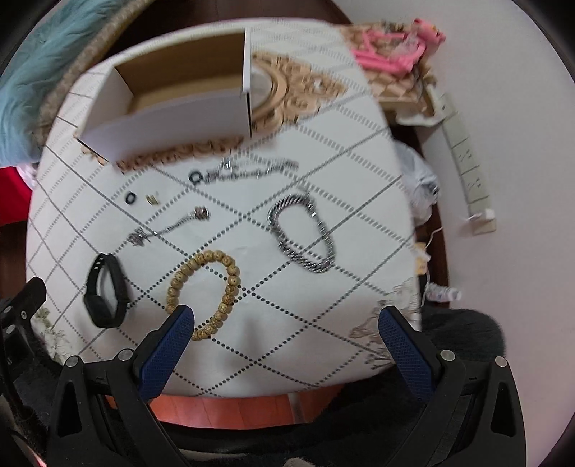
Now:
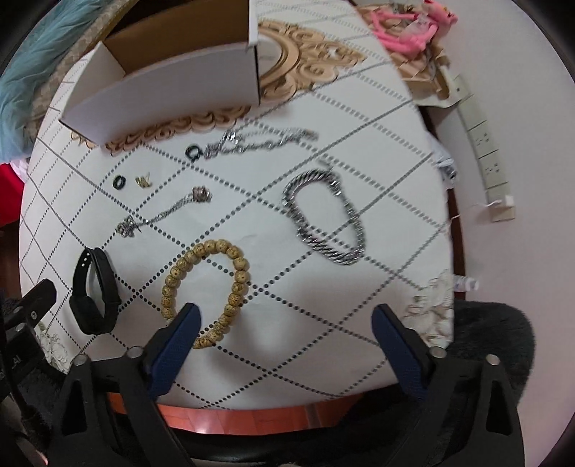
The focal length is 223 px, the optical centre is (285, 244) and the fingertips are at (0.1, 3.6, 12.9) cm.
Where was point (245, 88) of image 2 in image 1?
[239, 124]
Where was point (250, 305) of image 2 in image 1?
[240, 304]
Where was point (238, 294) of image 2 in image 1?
[230, 295]
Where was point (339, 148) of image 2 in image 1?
[315, 175]
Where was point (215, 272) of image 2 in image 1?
[212, 276]
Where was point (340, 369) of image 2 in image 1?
[315, 361]
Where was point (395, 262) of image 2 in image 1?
[362, 271]
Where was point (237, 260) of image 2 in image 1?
[230, 268]
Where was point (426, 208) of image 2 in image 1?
[392, 225]
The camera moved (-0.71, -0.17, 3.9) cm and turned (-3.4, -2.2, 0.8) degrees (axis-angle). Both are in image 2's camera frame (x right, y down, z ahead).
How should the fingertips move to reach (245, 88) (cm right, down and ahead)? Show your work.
Match in image 1: (239, 124)
Lens distortion: too large to triangulate
Depth by eye ≈ 14.0 cm
Right of the camera ≈ -3.1 cm
Down from the camera ≈ -12.2 cm
From the fingertips = (right, down, depth) - fingertips = (-3.1, -12.2, 14.0) - (0.1, 3.6, 12.9) = (-3.2, -15.8, 1.1) cm
Would closing now pinch that exact spot? no
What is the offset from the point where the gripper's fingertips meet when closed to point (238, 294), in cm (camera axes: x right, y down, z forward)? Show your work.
Match in image 1: (230, 295)
Lens distortion: small
With the camera's turn undone = (230, 295) rotated by (3.4, 2.2, -0.8) degrees = (240, 282)
Shift in y = 282 - 294 = -12 px
Pixels from centre = 282 - 244 = 38 px
Depth = (focal length · move down - pixels from centre · move ahead) / shift = (223 · (-0.17) - 38 · 3.9) / (-12) = (-37.91 - 148.2) / (-12) = -186.11 / (-12) = 15.5 cm
Right of the camera ≈ -3.5 cm
Down from the camera ≈ 3.6 cm
From the fingertips = (right, down, depth) - fingertips = (-3.5, 3.6, 15.5) - (0.1, 3.6, 12.9) = (-3.6, 0.0, 2.6) cm
Would closing now pinch that exact spot? no
